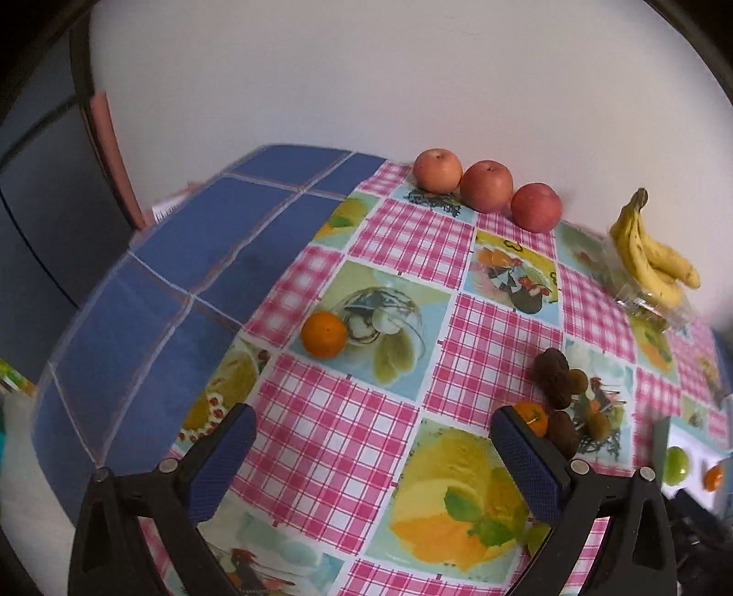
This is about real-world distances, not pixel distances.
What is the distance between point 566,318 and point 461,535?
0.241 metres

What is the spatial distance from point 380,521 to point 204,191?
0.519 metres

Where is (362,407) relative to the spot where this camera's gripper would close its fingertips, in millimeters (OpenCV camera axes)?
(-7, 30, 77)

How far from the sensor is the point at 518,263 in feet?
0.973

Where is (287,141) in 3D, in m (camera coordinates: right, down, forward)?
(-0.175, -0.377, 0.479)

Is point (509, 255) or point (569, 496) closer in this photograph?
point (569, 496)

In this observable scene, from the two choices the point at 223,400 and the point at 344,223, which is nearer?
the point at 223,400

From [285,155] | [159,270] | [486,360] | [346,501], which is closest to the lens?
[346,501]

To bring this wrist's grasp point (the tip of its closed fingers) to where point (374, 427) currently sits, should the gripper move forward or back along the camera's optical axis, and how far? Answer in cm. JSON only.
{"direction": "forward", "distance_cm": 7.0}

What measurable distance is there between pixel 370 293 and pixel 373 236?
8.0 centimetres

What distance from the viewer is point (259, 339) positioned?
236 millimetres

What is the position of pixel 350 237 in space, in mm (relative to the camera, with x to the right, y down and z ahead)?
(-23, -96, 309)

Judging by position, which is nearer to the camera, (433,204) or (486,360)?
(486,360)

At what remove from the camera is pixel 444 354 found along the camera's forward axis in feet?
0.773

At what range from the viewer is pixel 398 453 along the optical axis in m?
0.190

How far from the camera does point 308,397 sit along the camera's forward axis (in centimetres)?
21.0

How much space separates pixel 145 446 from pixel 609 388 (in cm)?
45.8

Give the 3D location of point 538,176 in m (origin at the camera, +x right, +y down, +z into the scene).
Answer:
(0.270, -0.235, 0.351)

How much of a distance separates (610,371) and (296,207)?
17.24 inches

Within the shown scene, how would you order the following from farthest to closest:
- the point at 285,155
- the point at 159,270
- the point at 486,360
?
the point at 285,155
the point at 159,270
the point at 486,360

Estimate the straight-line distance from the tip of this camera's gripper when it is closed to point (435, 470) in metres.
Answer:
0.102

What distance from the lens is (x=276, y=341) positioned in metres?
0.236

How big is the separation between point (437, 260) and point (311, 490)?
248mm

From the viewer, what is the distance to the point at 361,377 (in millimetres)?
222

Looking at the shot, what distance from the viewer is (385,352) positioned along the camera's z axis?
235 mm

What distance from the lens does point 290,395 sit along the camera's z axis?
211 millimetres

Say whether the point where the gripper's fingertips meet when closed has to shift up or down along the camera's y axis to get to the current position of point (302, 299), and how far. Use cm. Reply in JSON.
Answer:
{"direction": "up", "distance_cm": 5.7}
